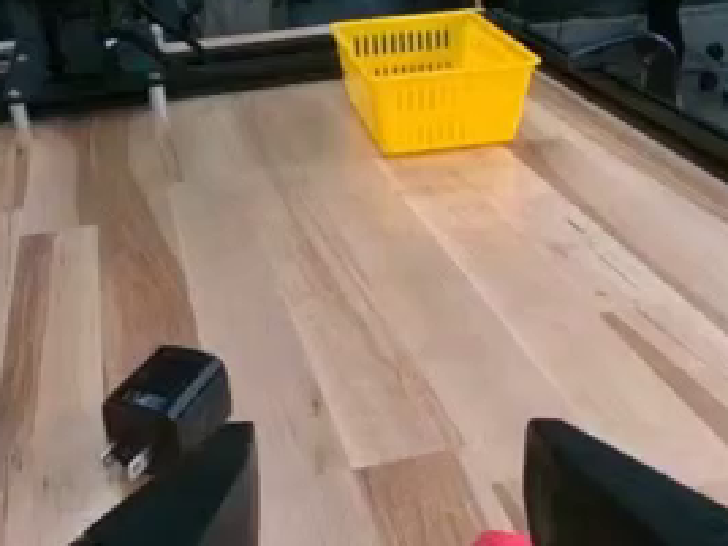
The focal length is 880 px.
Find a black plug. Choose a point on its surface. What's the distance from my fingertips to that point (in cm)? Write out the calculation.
Where the fingertips would meet: pixel (405, 454), depth ≈ 10.9 cm
Black plug: pixel (164, 408), depth ≈ 30.9 cm
Ahead = object depth − fingertip depth = 30.9 − 10.9 = 20.0 cm
Right of the fingertips ≈ -6.5 cm
Down from the fingertips ≈ 1.8 cm
Distance = √(ahead² + right² + down²) = √(20.0² + (-6.5)² + 1.8²) = 21.1 cm
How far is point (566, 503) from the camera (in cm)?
9.1
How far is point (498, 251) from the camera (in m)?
0.47
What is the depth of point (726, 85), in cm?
343.6
